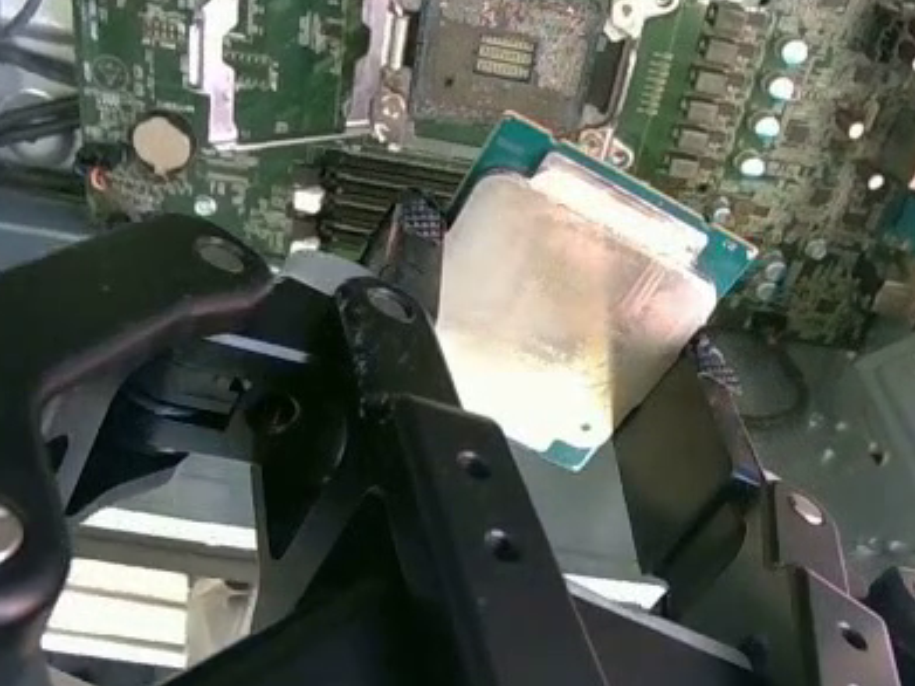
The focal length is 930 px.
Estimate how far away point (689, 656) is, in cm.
8.7
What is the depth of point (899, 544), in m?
0.27
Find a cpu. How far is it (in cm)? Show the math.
Location: (574, 314)
Endpoints: (446, 233), (670, 365)
Size in pixels = √((670 − 446)² + (365 − 233)²) = 260 px
Physical size ≈ 4.2 cm
Distance = focal length × physical size / size in pixels = 930 × 4.2 / 260 = 15.0 cm
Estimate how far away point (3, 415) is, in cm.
7.0
